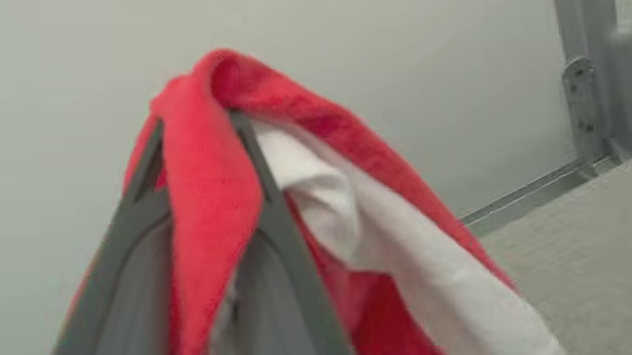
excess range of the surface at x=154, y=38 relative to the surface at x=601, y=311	13.7 centimeters.
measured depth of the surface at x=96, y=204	57.9 centimeters.
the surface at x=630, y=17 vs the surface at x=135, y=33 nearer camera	The surface at x=135, y=33.
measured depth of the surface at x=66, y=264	62.1 centimeters.
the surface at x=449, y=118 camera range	64.4 centimeters.
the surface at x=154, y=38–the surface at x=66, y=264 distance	32.2 centimeters.
